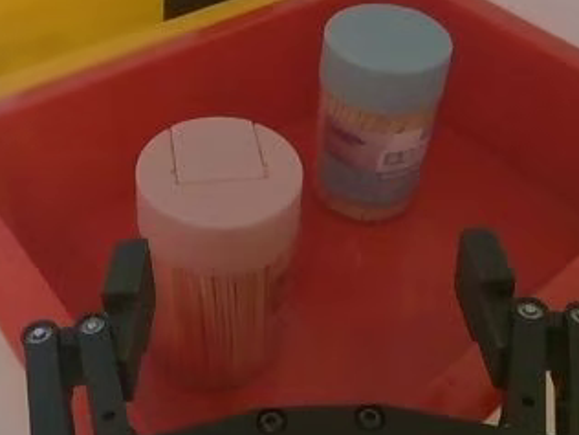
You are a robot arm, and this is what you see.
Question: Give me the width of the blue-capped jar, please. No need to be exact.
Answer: 4 cm

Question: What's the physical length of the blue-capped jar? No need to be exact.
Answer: 9 cm

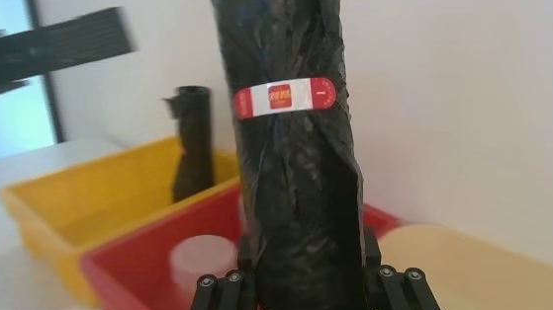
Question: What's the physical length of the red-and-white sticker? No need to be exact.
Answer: 3 cm

